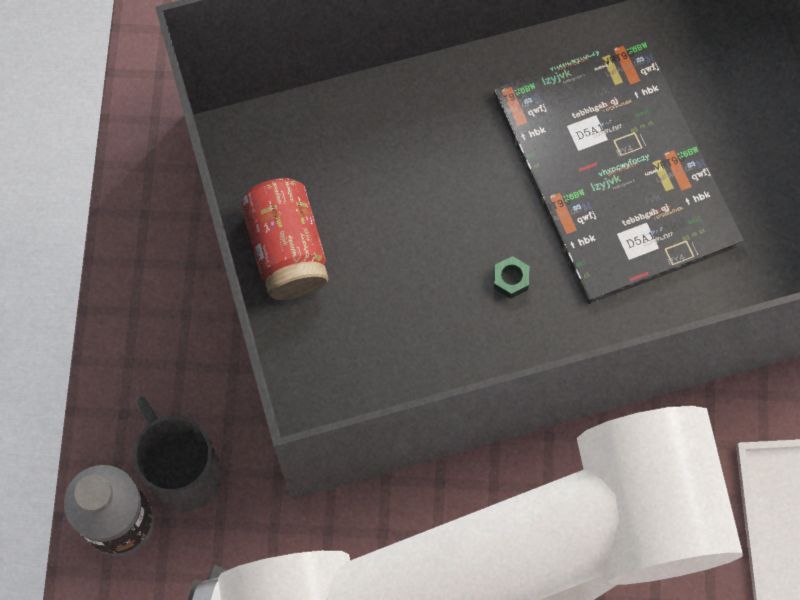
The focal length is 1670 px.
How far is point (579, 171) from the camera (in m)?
1.598
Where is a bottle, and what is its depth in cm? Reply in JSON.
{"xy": [109, 510], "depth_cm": 140.0}
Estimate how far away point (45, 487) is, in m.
2.288
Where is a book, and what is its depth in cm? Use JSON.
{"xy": [617, 168], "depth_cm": 159.8}
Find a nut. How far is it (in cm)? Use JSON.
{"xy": [516, 267], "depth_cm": 157.1}
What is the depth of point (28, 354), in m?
2.346
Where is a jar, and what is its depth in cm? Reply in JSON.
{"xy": [284, 238], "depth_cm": 152.7}
